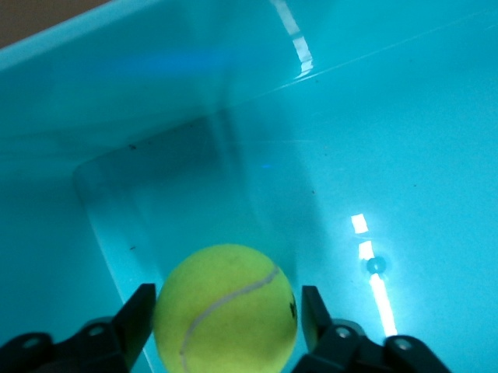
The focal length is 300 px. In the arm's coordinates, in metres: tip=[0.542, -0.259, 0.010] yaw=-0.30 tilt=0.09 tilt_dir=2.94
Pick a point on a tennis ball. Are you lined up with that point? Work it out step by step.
Tennis ball: at (226, 316)
Going straight down, the gripper lands at: (231, 297)
Offset right in the picture ≈ 0.005 m
Offset up in the picture ≈ 0.017 m (measured in the arm's xy plane; from this camera angle, the point appears below the landing spot)
Picture right, in the arm's axes = (cos(yaw), sin(yaw)) = (cos(-0.30), sin(-0.30)) = (0.955, -0.296)
Picture up, in the arm's axes = (-sin(yaw), cos(yaw)) = (0.296, 0.955)
Move = offset right × picture right + offset up × picture up = 0.005 × (0.955, -0.296) + 0.017 × (0.296, 0.955) = (0.010, 0.015) m
New position = tip + move = (0.542, -0.259) + (0.010, 0.015) = (0.552, -0.244) m
Length of the move = √(0.010² + 0.015²) = 0.018 m
Lined up (within 0.02 m)? 0.018 < 0.02, so yes
